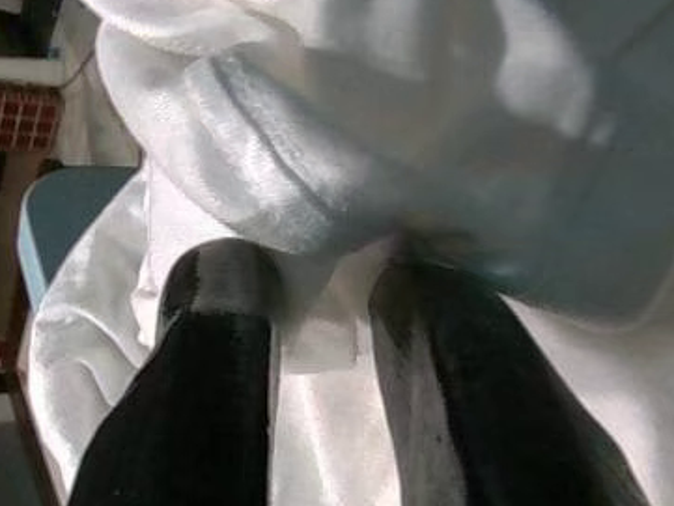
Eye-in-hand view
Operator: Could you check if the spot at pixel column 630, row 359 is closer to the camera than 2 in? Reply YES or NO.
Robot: NO
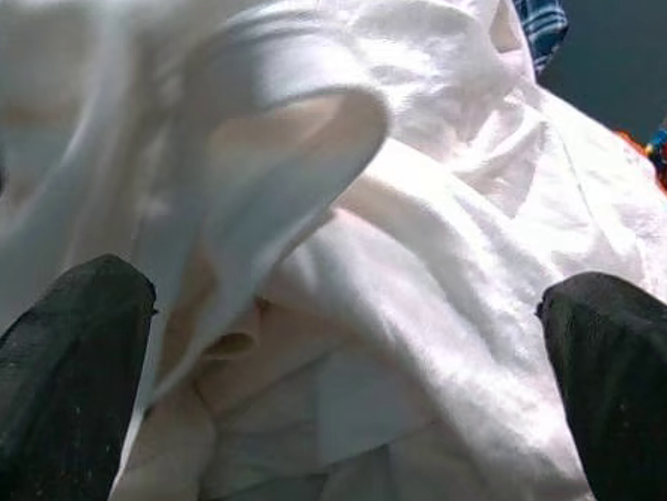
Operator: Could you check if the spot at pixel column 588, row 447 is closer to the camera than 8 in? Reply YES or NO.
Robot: YES
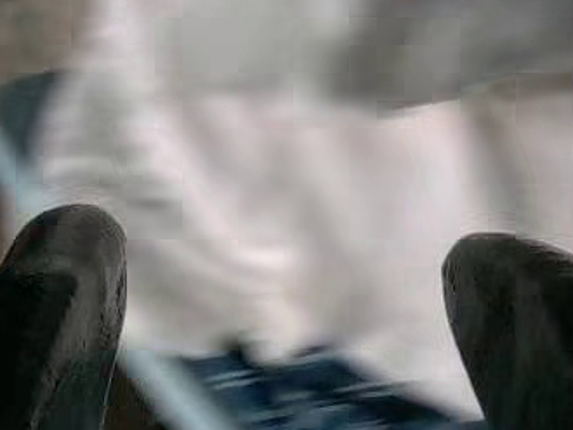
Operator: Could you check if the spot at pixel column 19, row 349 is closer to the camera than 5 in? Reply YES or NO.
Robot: YES
